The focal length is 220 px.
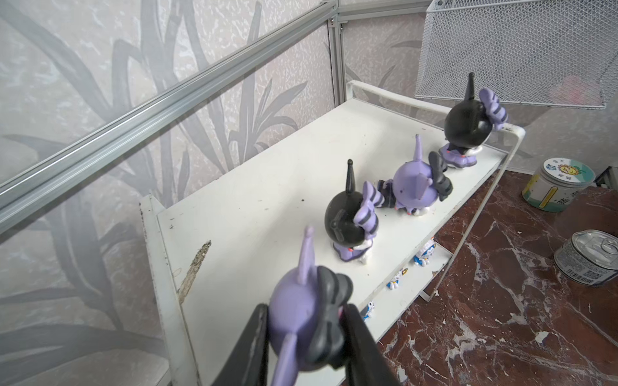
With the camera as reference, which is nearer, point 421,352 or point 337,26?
point 421,352

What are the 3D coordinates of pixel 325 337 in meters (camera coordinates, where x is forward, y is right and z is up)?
(0.074, 0.006, -0.046)

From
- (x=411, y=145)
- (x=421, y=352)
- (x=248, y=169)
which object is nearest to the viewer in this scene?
(x=411, y=145)

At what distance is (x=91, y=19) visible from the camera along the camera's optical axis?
253 millimetres

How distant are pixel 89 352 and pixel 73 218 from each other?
0.672 ft

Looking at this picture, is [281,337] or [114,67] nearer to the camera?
[281,337]

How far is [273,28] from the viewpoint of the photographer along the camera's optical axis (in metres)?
0.483

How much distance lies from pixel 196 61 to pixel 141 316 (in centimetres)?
42.4

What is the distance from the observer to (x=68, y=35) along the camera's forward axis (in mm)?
241

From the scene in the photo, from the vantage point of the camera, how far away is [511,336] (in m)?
0.376

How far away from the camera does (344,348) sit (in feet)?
0.252

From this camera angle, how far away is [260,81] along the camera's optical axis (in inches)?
19.33

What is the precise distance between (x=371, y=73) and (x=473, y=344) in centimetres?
68.7

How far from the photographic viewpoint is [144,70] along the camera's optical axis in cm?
30.7

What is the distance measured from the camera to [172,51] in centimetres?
33.0

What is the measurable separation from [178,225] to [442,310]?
1.550 feet

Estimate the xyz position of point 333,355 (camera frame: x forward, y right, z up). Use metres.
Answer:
(0.074, 0.008, -0.051)

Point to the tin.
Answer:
(585, 260)

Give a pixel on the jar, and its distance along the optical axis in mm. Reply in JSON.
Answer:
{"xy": [549, 191], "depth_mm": 480}
